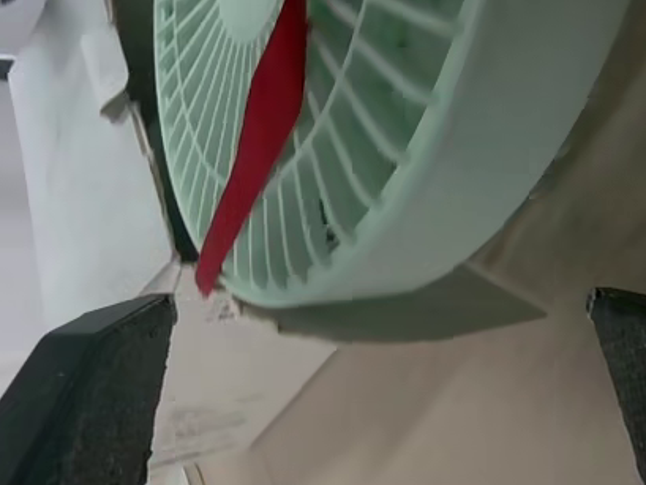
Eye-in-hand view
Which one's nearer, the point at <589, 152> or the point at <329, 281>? point at <329, 281>
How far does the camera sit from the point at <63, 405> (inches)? 2.4
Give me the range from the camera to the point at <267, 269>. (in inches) 4.5
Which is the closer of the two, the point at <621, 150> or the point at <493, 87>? point at <493, 87>
